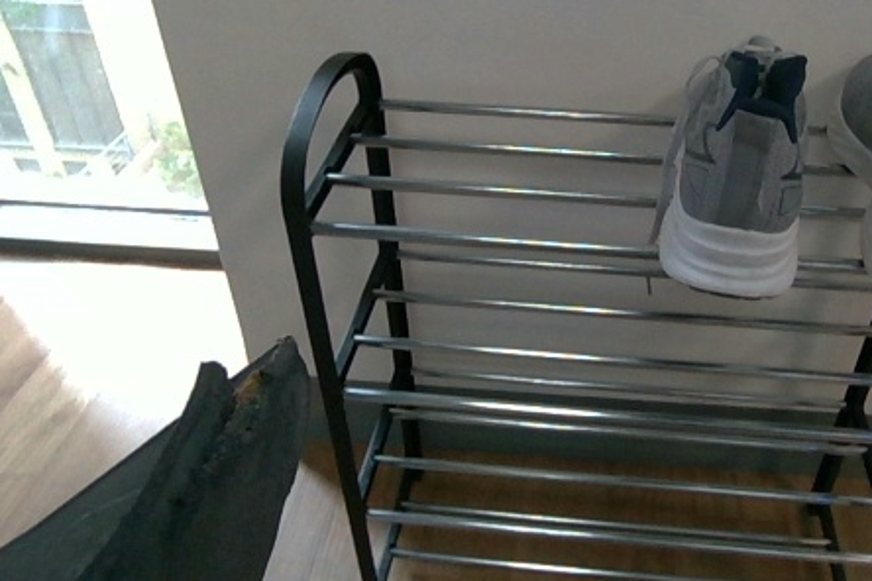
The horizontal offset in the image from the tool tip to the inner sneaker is 3.8 in right.
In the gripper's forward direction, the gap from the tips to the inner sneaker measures 12.2 in.
